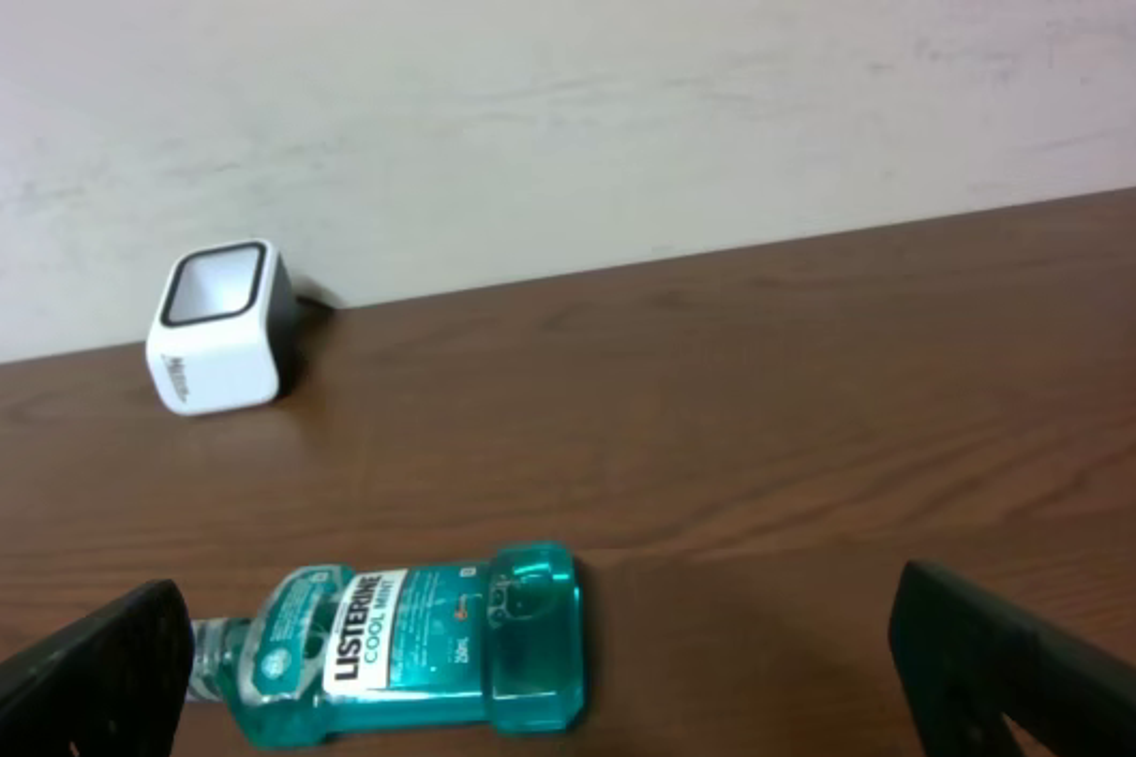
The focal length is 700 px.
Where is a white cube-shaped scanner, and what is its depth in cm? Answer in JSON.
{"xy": [219, 342], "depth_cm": 46.7}
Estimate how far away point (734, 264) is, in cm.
56.5
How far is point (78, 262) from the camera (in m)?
0.598
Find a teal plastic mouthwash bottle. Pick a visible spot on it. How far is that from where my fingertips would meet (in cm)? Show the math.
Where the fingertips would meet: pixel (524, 638), depth ≈ 9.5 cm
Teal plastic mouthwash bottle: pixel (434, 644), depth ≈ 25.1 cm
Ahead = object depth - fingertip depth = 25.1 - 9.5 = 15.6 cm
Right of the fingertips ≈ -3.3 cm
Down from the fingertips ≈ 6.0 cm
Distance = √(ahead² + right² + down²) = √(15.6² + (-3.3)² + 6.0²) = 17.0 cm
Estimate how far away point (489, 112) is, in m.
0.531
